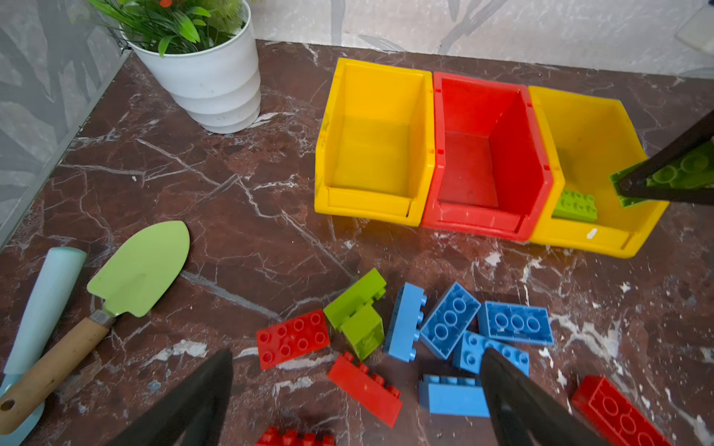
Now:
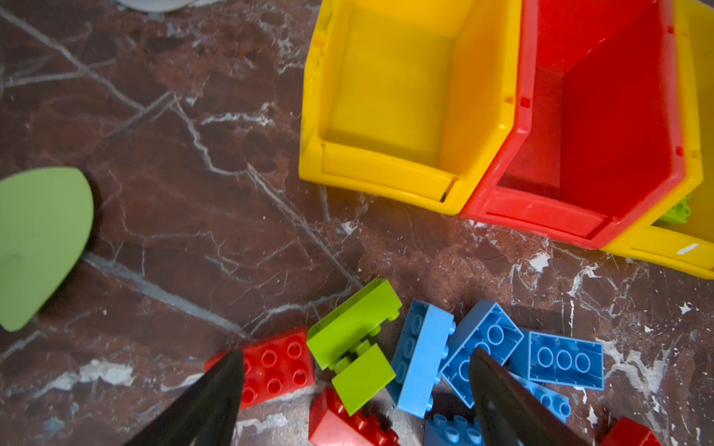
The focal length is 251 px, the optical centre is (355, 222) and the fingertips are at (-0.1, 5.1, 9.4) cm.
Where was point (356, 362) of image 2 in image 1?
[354, 316]
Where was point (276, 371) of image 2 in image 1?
[303, 334]
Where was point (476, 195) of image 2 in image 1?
[427, 209]
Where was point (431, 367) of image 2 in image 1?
[411, 327]
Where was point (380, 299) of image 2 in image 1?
[371, 280]
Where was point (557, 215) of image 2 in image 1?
[488, 218]
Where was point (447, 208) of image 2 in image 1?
[411, 220]
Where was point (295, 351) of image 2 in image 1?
[316, 319]
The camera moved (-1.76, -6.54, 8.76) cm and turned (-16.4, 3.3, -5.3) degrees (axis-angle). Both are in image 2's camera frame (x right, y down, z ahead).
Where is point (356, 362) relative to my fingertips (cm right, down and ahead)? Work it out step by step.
Same point in image 1: (354, 316)
Lens distortion: small
Corrected for the turn = (354, 316) rotated by (16.4, -3.3, 5.3) degrees = (335, 239)
Disparity in y = 239 − 362 = -123 px
Pixels from centre = 239 − 222 = 17 px
Depth = (focal length × move down − pixels from centre × move ahead) ÷ disparity = (251 × (-6.54) − 17 × 8.76) ÷ (-123) = (-1641.54 − 148.92) ÷ (-123) = -1790.46 ÷ (-123) = 14.6 cm
Right of the camera ≈ 0.0 cm
Down from the camera ≈ 7.7 cm
Offset = (right, down, depth) − fingertips = (0.0, 7.7, 14.6) − (-0.1, 5.1, 9.4) = (0.1, 2.6, 5.2) cm
Would closing now pinch that exact spot? no
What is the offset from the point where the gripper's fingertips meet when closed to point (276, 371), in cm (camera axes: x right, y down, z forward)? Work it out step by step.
Same point in image 1: (303, 334)
Lens distortion: small
Corrected for the turn = (303, 334) rotated by (16.4, -3.3, 5.3) degrees = (286, 251)
Disparity in y = 251 − 371 = -120 px
Pixels from centre = 251 − 222 = 29 px
Depth = (focal length × move down − pixels from centre × move ahead) ÷ disparity = (251 × (-6.54) − 29 × 8.76) ÷ (-120) = (-1641.54 − 254.04) ÷ (-120) = -1895.58 ÷ (-120) = 15.8 cm
Right of the camera ≈ -5.0 cm
Down from the camera ≈ 8.8 cm
Offset = (right, down, depth) − fingertips = (-5.0, 8.8, 15.8) − (-0.1, 5.1, 9.4) = (-4.9, 3.7, 6.4) cm
Would closing now pinch that exact spot? no
